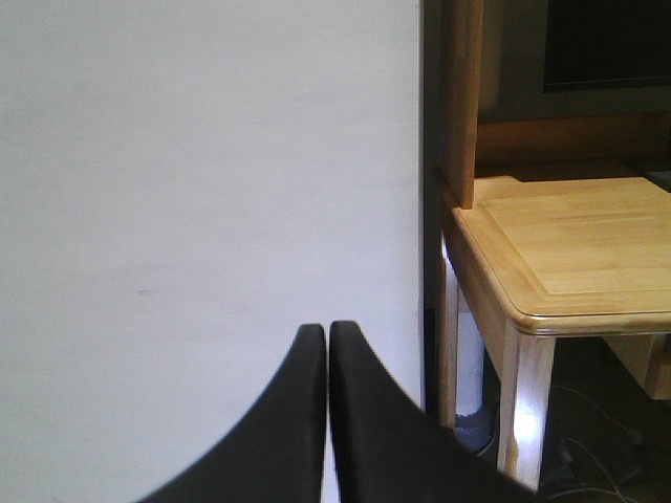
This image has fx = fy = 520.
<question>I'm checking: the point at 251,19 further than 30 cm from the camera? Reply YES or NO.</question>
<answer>YES</answer>
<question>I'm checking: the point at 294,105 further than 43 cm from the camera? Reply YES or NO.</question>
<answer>YES</answer>
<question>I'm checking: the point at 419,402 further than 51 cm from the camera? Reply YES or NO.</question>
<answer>YES</answer>
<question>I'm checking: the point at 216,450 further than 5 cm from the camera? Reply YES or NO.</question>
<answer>YES</answer>
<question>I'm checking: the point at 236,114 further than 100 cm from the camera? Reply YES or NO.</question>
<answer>NO</answer>
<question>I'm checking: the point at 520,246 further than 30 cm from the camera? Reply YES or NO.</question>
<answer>YES</answer>
